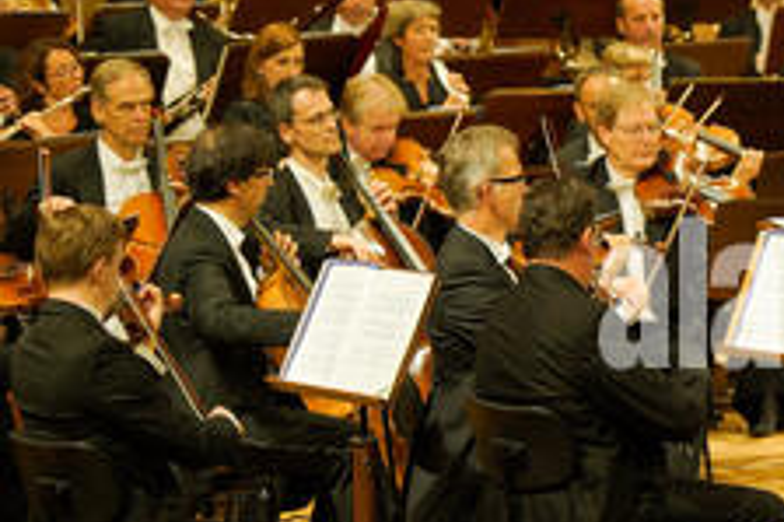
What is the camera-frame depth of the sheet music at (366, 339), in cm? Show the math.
Edge pixels: (379, 265), (333, 395)
Physical size across the line of sight: about 27.1 cm
Apparent size = sqrt((379 - 333)^2 + (395 - 265)^2) = 138 px
Focal length: about 5030 px
Distance from the camera = focal length * physical size / apparent size = 5030 * 27.1 / 138 = 987.8 cm
